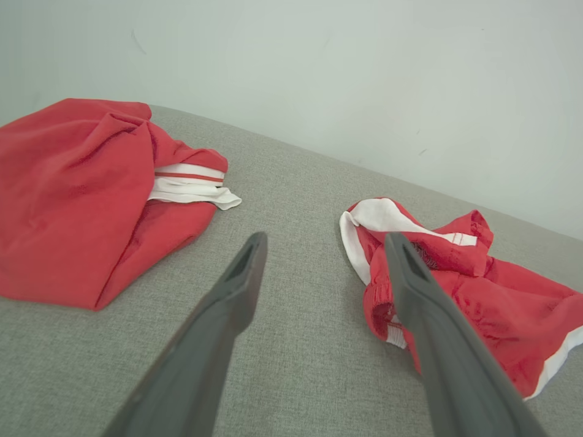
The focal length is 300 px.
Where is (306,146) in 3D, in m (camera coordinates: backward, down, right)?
(-0.608, -0.148, 0.031)

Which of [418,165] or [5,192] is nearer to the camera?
[5,192]

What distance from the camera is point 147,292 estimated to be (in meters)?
0.21

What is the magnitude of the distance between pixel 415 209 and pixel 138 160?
31.5 centimetres

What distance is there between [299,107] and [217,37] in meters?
0.18

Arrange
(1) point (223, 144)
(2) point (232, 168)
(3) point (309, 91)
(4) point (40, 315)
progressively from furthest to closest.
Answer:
(3) point (309, 91)
(1) point (223, 144)
(2) point (232, 168)
(4) point (40, 315)

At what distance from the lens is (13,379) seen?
167mm

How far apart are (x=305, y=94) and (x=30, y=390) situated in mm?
522

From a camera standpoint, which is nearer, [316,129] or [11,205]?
[11,205]

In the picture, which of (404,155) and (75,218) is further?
(404,155)

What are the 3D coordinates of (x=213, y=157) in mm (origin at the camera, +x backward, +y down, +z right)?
(-285, -57, -72)

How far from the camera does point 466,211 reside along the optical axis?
0.43 metres

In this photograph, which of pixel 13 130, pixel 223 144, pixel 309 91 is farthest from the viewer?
pixel 309 91

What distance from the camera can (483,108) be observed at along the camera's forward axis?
0.53m

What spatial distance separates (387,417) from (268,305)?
10.8 centimetres

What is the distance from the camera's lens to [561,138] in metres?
0.55

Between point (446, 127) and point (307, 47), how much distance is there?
30.8 cm

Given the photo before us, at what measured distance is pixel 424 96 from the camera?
528mm

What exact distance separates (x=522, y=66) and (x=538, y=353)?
516 mm

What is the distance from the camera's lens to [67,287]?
18.9 cm

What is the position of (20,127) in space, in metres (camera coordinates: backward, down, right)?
(-0.229, -0.067, -0.198)

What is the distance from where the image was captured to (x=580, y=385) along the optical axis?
0.792 ft

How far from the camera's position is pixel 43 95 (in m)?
0.59
